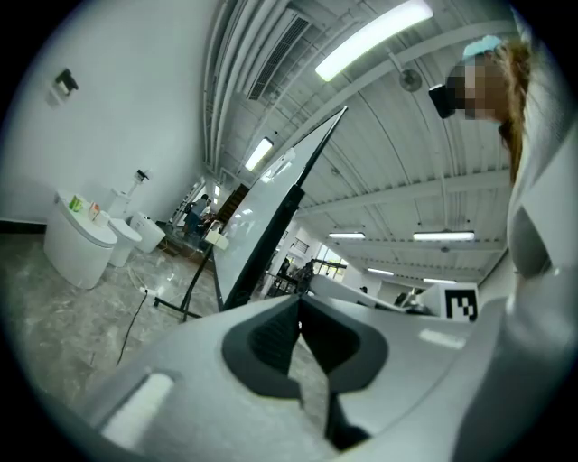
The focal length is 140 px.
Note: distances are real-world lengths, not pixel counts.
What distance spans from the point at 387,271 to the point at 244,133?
599.2cm

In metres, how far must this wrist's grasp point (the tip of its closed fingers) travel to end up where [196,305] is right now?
2.068

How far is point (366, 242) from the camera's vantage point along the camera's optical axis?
388.9 centimetres

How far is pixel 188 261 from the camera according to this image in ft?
8.876

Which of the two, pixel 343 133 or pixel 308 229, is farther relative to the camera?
pixel 308 229

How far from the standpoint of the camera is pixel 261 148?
80.11 inches

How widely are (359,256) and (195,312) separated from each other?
5414 mm

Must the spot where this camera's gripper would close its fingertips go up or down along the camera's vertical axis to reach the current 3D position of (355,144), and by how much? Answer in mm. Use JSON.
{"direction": "up", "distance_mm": 1218}

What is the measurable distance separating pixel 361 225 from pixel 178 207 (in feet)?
17.829

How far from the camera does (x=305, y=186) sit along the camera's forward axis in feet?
9.909

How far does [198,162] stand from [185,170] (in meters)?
0.567

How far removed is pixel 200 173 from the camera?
3726mm

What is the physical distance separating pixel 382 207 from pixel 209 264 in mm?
4146

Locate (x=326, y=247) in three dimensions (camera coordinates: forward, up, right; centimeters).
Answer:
(485.2, -69.3, 118.5)

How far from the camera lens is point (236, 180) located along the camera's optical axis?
4109 millimetres

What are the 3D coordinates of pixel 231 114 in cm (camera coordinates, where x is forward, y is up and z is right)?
(189.1, 207.0, -112.2)

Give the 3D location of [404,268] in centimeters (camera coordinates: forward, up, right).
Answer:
(396.8, -142.0, 391.9)

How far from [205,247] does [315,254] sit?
362.6 centimetres

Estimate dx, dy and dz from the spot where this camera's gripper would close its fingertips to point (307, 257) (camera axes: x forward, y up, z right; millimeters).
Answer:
(4470, -939, 457)

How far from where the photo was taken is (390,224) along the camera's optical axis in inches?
107.03

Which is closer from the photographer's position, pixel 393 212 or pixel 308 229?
pixel 393 212

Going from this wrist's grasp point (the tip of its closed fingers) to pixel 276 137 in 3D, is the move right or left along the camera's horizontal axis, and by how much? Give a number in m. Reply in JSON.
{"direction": "left", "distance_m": 0.306}

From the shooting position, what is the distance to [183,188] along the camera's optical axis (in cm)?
313.5

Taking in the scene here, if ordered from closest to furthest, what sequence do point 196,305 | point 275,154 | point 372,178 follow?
point 196,305 → point 372,178 → point 275,154

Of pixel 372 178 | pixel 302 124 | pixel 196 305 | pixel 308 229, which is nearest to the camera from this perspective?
pixel 196 305

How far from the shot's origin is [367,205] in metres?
2.599

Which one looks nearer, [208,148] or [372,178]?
[372,178]
